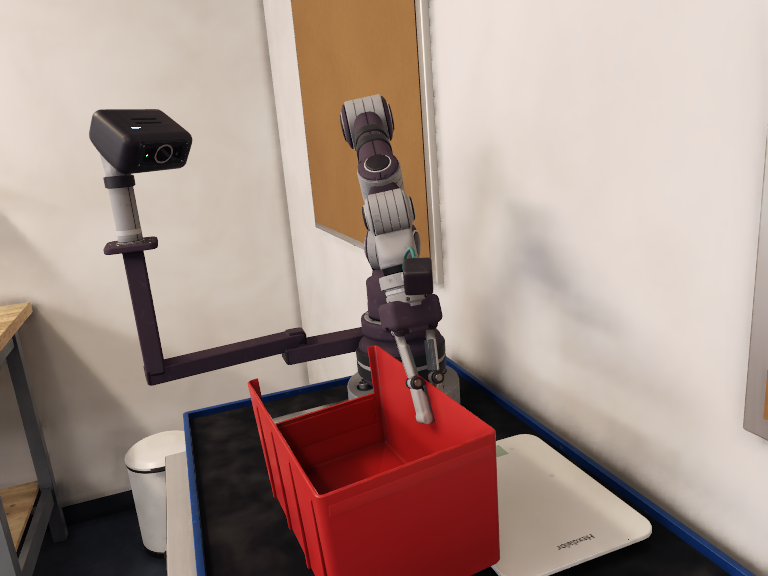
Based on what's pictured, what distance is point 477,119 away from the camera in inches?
33.61

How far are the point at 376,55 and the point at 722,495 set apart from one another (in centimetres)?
93.4

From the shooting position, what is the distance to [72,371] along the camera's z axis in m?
2.175

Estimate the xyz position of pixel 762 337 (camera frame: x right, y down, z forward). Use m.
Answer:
(0.301, 0.039, 0.467)

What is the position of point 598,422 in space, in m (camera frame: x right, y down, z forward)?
(0.257, 0.161, 0.704)

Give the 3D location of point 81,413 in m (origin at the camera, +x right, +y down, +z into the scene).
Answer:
(-1.144, 0.475, 2.217)

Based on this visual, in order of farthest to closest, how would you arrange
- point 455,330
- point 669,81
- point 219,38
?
point 219,38 > point 455,330 > point 669,81

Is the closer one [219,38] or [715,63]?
[715,63]

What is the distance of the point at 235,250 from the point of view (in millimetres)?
2290

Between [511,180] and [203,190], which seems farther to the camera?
[203,190]

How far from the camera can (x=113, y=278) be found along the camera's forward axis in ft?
7.078

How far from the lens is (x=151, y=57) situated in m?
2.050

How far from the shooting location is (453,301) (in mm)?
1030

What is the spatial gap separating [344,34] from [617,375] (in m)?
0.980

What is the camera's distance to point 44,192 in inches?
79.64

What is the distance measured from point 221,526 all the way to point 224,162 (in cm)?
177.1

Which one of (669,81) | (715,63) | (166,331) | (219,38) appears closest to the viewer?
(715,63)

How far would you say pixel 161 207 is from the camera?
216.4 cm

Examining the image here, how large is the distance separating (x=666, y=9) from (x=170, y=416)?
7.405 ft

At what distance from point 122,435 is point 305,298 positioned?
0.891m

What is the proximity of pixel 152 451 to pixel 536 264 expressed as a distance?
169.3 cm

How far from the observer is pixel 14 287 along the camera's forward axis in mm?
2051
